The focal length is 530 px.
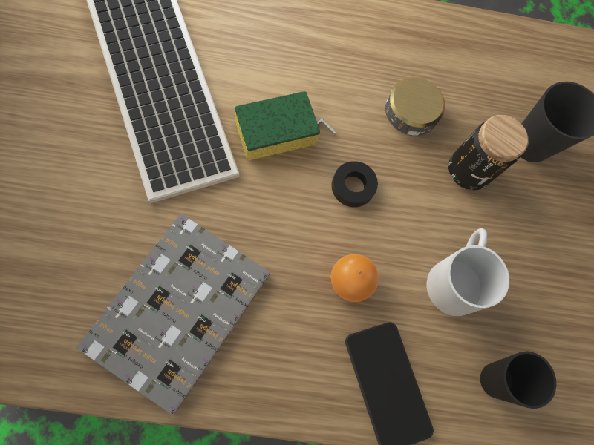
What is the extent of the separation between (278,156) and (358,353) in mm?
300

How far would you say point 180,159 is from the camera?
0.733 m

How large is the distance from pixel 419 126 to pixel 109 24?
0.486 metres

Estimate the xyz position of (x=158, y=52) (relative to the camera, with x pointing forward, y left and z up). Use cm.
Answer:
(78.0, 20.6, 25.3)

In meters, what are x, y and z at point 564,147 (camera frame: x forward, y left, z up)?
(0.744, -0.379, 0.106)

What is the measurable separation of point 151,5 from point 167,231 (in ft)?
1.193

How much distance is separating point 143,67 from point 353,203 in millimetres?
367

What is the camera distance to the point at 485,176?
73.1cm

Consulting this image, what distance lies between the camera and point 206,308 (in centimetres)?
67.5

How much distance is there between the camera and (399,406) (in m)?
0.673

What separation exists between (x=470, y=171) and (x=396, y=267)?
0.555 ft

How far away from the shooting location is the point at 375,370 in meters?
0.684

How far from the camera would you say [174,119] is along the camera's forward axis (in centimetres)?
75.1

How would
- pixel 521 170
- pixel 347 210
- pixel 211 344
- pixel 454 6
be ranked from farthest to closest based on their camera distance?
pixel 454 6
pixel 521 170
pixel 347 210
pixel 211 344

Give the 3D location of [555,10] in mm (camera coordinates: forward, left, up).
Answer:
(1985, -978, 804)

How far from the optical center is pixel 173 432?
1.407 m

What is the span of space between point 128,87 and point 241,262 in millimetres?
307

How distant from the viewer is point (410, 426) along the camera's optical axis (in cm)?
66.7

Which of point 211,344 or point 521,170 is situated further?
point 521,170

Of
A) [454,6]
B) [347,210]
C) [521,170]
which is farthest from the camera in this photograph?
[454,6]

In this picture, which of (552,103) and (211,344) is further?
(552,103)

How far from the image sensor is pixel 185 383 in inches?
25.40
